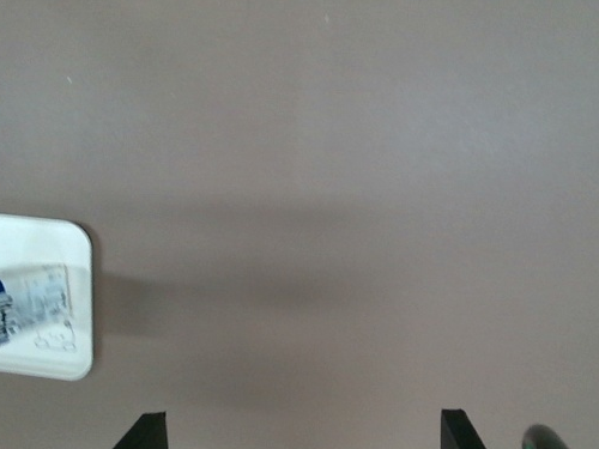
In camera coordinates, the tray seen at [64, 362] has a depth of 656 millimeters.
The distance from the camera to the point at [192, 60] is 572 millimeters.
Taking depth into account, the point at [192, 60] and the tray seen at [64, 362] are 443 millimeters apart.
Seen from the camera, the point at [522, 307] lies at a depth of 540 millimeters.
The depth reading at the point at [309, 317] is 590 millimeters.
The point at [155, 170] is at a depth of 600 millimeters.
